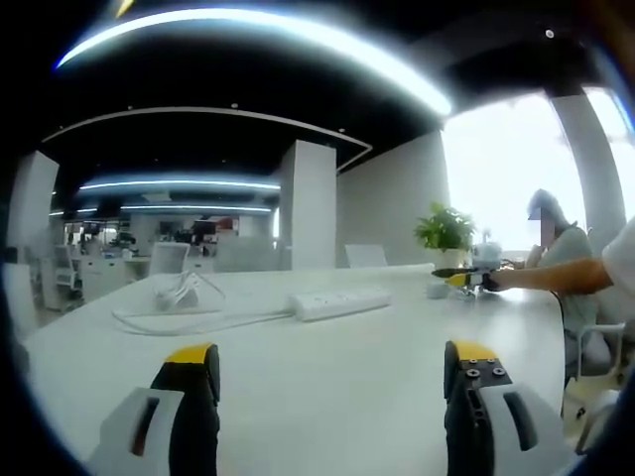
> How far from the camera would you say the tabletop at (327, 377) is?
About 170 millimeters from the camera.
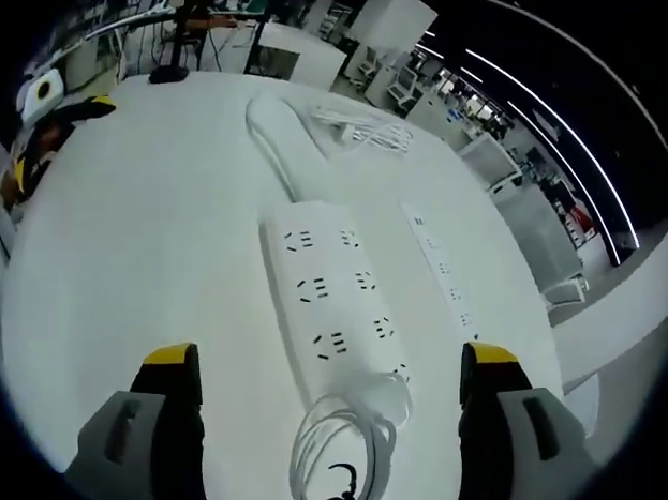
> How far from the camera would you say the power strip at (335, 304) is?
About 171 millimeters from the camera.
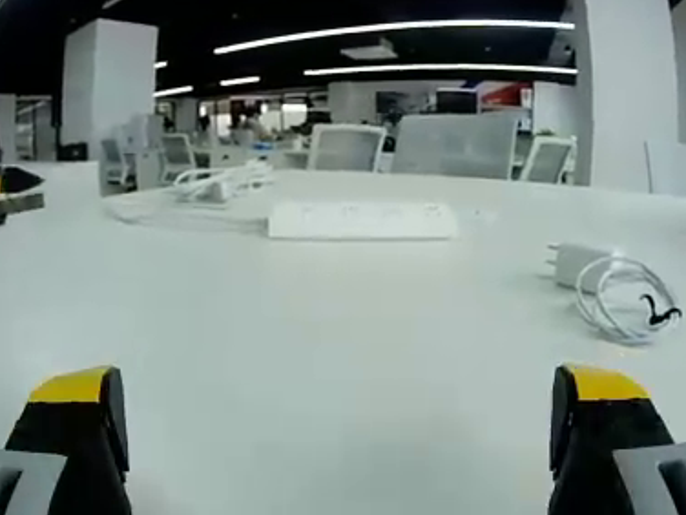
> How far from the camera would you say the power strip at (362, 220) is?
About 400 millimeters from the camera.
